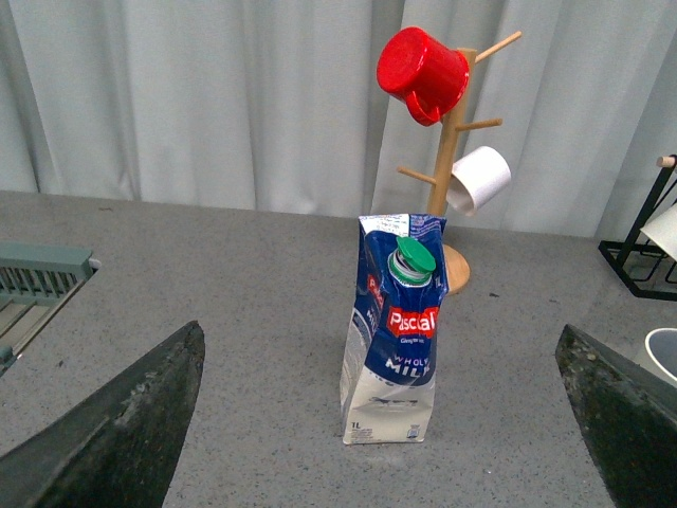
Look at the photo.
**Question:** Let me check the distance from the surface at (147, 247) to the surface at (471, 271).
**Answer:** Around 0.477 m.

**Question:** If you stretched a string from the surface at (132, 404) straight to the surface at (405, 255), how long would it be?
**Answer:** Around 0.217 m.

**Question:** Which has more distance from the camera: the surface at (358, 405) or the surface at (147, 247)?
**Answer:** The surface at (147, 247).

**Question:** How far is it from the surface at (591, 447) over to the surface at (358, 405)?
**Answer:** Around 0.266 m.

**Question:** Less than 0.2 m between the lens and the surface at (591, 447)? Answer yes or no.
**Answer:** Yes.

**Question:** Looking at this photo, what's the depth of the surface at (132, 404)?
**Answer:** Around 0.071 m.

